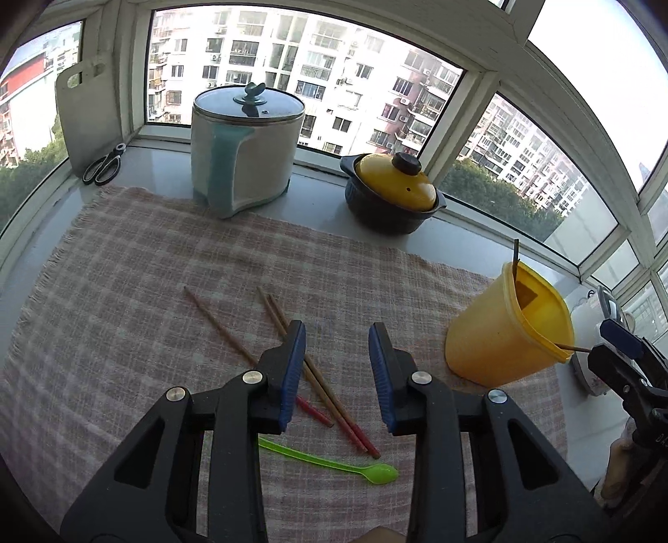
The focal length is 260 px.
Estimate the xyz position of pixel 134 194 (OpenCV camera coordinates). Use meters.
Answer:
(-0.329, -0.114, 0.316)

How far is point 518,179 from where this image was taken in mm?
503

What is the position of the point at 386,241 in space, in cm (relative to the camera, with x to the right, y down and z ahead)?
(8.6, -3.9, 43.1)

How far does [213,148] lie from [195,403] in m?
0.269

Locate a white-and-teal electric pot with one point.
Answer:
[246, 147]

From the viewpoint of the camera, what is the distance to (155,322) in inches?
8.97

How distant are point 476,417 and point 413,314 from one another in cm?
29.4

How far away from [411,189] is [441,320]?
20.6cm

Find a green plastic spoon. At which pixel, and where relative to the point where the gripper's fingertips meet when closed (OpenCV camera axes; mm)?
(334,461), offset (-1, 161, 69)

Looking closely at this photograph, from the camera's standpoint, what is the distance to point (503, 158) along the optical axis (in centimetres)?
46.8

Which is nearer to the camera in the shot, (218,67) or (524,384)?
(524,384)

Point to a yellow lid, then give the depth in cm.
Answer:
[393, 191], 37.1 cm

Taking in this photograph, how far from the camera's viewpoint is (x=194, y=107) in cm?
25.6

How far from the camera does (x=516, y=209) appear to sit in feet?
1.890

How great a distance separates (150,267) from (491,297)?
0.414 meters

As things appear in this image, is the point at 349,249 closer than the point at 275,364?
No

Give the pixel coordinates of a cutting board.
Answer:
[88, 113]

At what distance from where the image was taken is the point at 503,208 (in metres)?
0.581

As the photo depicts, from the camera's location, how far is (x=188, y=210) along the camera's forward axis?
13.18 inches

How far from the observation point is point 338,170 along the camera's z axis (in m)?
0.497

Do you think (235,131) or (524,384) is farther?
(524,384)
